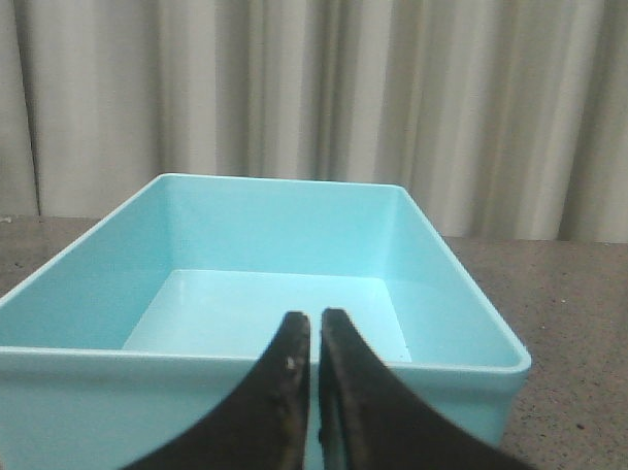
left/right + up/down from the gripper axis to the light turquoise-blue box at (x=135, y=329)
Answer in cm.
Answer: 13.8 centimetres left; 14.7 centimetres down
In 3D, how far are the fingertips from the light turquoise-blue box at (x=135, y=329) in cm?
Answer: 32.6 centimetres
